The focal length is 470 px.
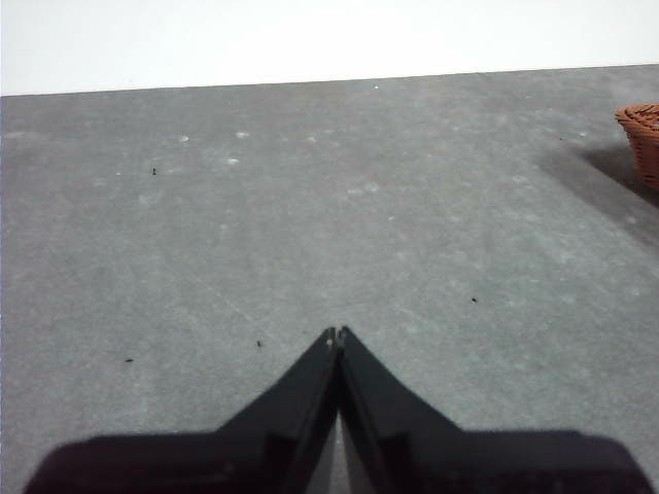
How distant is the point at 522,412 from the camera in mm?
247

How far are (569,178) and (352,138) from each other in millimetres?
237

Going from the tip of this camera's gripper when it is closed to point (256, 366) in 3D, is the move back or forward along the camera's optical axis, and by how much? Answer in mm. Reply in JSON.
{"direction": "forward", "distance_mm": 134}

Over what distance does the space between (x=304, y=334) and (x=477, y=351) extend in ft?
0.344

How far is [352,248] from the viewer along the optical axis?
1.197ft

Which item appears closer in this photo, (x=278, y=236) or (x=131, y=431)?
(x=131, y=431)

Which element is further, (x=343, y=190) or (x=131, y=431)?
(x=343, y=190)

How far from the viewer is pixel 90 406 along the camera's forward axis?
0.800 ft

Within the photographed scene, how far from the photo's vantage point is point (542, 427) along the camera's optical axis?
0.787ft

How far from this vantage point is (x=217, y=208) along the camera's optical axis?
0.408 meters

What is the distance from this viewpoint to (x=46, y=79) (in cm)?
64.1

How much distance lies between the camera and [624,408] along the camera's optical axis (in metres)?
0.251

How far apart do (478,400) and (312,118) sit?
1.440 feet

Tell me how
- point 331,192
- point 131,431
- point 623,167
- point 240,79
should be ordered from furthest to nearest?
point 240,79 > point 623,167 > point 331,192 > point 131,431

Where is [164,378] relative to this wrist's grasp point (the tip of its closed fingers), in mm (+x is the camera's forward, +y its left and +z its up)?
(127, 95, -45)

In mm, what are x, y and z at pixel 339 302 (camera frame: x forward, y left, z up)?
(313, -1, -36)

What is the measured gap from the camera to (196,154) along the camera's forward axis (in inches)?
19.65

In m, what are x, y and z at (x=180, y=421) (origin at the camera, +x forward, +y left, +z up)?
(0.237, 0.079, -0.088)

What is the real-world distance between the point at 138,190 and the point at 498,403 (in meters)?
0.351

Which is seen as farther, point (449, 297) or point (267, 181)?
point (267, 181)

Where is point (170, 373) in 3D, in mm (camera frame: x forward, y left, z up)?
(262, 93, -70)

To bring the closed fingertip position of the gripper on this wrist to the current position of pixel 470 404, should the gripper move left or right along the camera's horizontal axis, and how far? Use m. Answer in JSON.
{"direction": "right", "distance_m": 0.071}

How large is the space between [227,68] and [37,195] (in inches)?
14.54

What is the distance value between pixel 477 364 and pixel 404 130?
14.58 inches

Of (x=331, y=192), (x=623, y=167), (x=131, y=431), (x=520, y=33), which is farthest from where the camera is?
(x=520, y=33)

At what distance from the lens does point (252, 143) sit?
1.738 ft

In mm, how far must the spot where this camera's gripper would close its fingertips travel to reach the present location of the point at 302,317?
170
